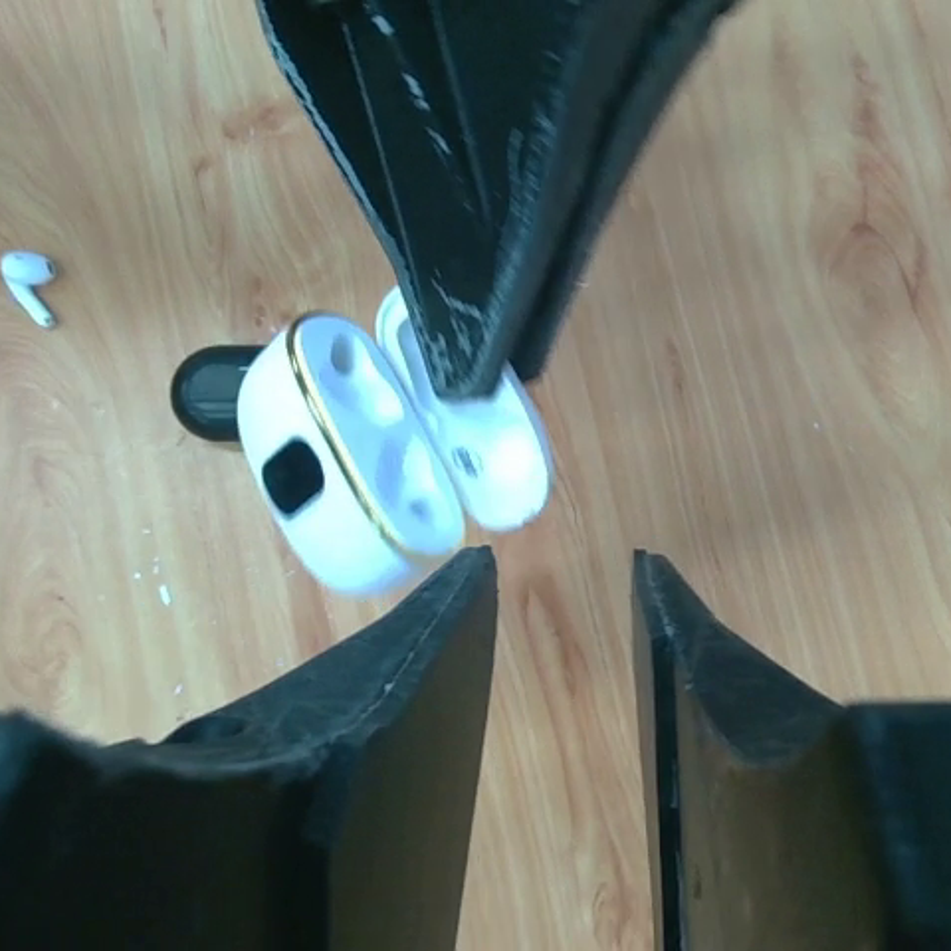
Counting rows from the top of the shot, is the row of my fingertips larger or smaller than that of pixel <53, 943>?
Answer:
Smaller
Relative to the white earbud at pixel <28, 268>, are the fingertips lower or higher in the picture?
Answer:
Lower
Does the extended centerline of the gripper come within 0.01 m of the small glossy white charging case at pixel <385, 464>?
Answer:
No
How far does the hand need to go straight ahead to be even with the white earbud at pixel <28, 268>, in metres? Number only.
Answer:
0.204
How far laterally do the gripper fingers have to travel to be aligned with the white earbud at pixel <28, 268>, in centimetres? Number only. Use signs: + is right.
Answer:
-22.9
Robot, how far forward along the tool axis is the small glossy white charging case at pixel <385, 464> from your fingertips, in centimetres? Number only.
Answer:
1.7
